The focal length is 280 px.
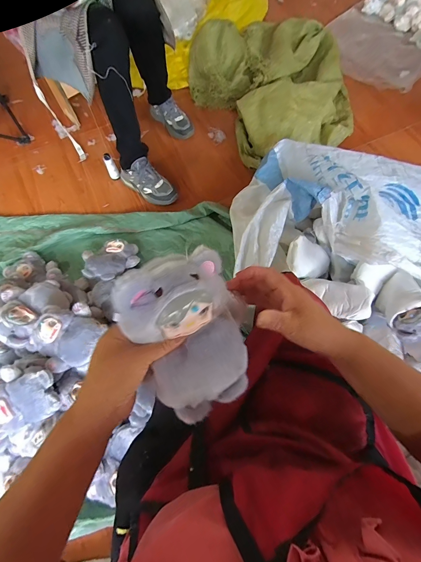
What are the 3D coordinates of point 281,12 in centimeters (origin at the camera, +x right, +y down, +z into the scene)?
(37.2, -140.2, 148.2)

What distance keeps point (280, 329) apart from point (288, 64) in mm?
1421

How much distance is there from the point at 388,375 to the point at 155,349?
0.261 m

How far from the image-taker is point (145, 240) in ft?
3.314

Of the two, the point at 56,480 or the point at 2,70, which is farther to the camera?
the point at 2,70

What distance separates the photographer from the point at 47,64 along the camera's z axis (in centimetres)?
91.7

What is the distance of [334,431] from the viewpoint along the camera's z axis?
0.417 meters

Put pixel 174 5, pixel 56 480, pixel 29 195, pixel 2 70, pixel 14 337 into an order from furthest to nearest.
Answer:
pixel 2 70 > pixel 174 5 > pixel 29 195 > pixel 14 337 > pixel 56 480

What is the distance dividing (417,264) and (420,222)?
207mm

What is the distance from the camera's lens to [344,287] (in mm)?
714

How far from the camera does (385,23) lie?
1.373 meters

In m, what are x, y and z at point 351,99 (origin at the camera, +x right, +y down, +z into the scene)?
(0.619, -0.798, 1.245)

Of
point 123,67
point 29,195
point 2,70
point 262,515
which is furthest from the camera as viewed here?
point 2,70

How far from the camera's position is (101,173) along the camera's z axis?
1.159 metres

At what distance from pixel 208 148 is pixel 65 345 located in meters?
0.932

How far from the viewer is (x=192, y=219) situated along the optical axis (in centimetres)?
101.2

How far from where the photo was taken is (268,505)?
8.89 inches

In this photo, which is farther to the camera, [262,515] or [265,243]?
[265,243]

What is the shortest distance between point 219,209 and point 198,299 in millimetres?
765

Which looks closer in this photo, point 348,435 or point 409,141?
point 348,435

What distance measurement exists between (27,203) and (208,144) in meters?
0.759

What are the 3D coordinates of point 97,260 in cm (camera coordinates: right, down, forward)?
(-36.2, -6.5, 90.3)

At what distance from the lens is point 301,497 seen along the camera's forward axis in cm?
23.3
